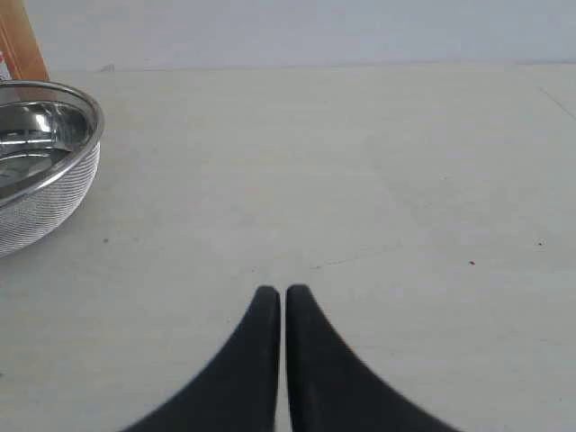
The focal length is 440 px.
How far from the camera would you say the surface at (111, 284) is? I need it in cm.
29.9
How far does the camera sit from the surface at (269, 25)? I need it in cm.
61.1
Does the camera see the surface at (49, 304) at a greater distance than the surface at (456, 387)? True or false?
true
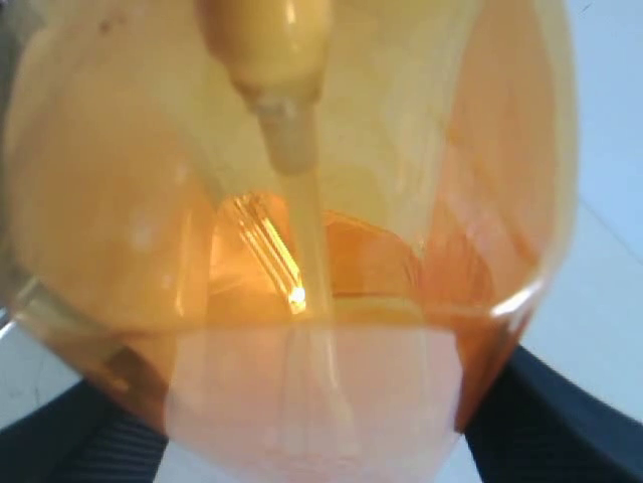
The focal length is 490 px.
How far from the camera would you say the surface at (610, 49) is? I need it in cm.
34.4
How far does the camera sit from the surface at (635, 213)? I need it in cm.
42.3
